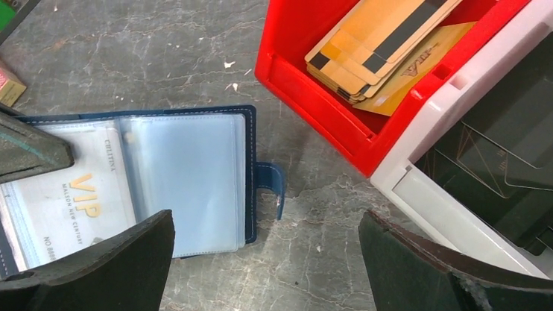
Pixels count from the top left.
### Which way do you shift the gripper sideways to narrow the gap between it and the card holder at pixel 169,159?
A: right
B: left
B

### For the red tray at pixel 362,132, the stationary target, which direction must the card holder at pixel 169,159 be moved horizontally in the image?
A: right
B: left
A

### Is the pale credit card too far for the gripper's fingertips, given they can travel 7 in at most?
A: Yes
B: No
B

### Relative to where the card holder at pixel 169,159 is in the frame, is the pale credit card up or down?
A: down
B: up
A

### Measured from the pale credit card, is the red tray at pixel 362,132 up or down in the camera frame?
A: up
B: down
A

